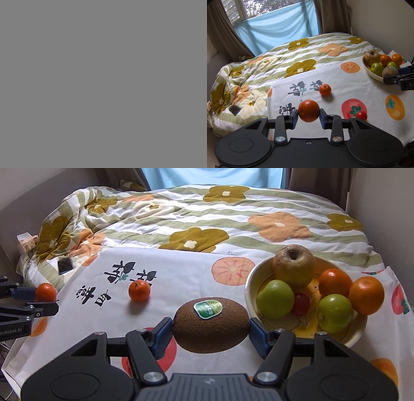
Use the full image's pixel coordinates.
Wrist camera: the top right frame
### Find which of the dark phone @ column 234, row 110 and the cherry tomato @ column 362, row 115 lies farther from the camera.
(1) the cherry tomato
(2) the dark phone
(2) the dark phone

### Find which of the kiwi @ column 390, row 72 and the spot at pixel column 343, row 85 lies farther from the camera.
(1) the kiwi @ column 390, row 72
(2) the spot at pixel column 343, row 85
(2) the spot at pixel column 343, row 85

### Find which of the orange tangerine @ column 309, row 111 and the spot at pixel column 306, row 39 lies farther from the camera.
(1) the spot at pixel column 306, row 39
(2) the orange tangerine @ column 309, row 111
(1) the spot at pixel column 306, row 39

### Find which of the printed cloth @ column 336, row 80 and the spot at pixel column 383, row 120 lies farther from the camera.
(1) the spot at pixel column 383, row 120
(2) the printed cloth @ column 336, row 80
(2) the printed cloth @ column 336, row 80

